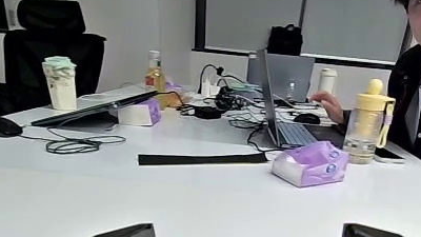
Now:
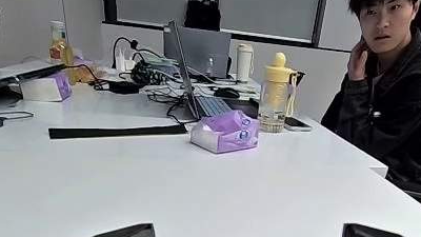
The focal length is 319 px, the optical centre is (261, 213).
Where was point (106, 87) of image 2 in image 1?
[192, 113]
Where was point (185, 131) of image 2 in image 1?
[266, 160]
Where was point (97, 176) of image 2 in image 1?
[178, 209]
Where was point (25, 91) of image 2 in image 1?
[121, 115]
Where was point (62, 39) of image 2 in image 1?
[157, 67]
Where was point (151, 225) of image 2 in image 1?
on the gripper
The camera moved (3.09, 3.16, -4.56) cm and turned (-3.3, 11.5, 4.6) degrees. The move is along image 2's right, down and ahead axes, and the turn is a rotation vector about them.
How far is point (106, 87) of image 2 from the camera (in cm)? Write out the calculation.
In image 1: (192, 113)
Lens distortion: small
With the camera's turn undone = (192, 113) rotated by (3.3, -11.5, -4.6) degrees = (109, 94)
Disparity in y = 94 − 87 = 7 px, too small to triangulate
Estimated depth ≈ 89.2 cm
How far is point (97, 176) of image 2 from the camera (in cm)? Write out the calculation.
In image 1: (178, 209)
Lens distortion: small
With the camera's turn undone = (178, 209) rotated by (3.3, -11.5, -4.6) degrees = (104, 199)
Disparity in y = 199 − 176 = 23 px
Pixels from centre = 199 − 213 = -14 px
Depth = (focal length × move down − pixels from centre × move ahead) / disparity = (319 × 3.16 − (-14) × (-4.56)) / 23 = (1008.04 − 63.84) / 23 = 944.2 / 23 = 41.1 cm
